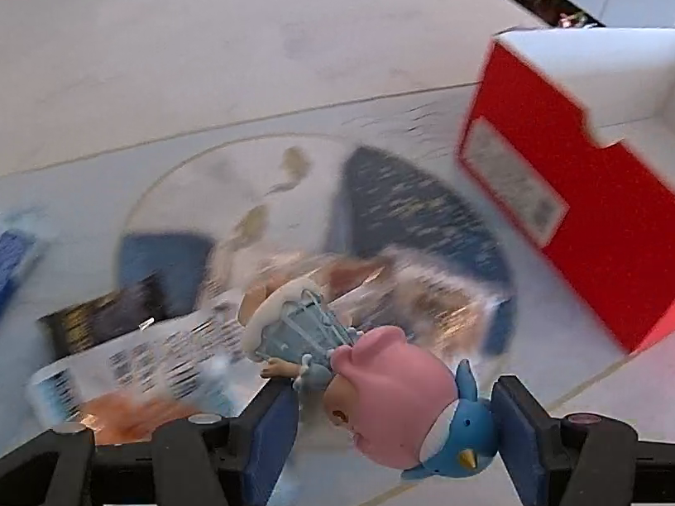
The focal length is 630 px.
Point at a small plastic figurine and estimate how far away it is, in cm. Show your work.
Location: (421, 419)
Opposite edges: (344, 425), (396, 328)
Apparent span = √((396 - 344)² + (425 - 328)²) = 110 px
True span ≈ 2.4 cm
Distance from the camera = focal length · true span / apparent span = 630 · 2.4 / 110 = 13.7 cm
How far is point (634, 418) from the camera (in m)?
0.354
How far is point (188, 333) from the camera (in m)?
0.290
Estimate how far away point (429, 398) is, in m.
0.129
